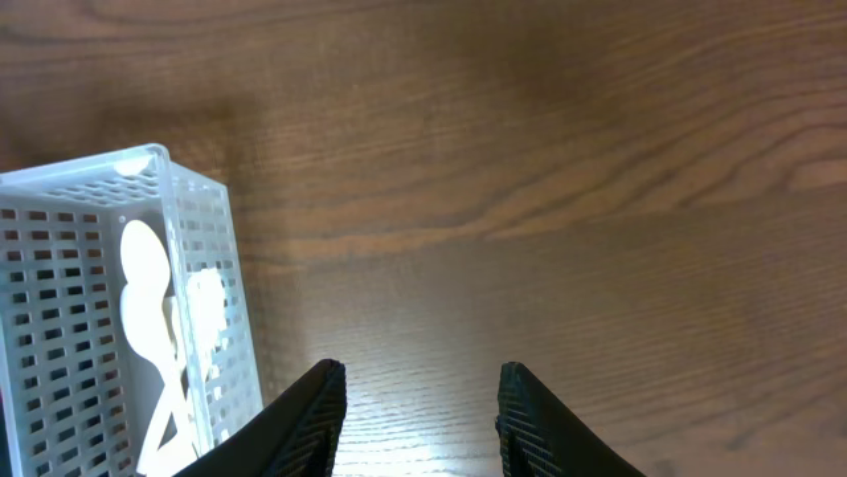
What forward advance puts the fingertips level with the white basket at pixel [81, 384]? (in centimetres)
15.8 cm
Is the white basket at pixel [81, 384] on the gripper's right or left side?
left
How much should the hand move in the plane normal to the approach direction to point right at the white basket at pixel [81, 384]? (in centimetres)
left: 24.2 cm / down: 15.1 cm
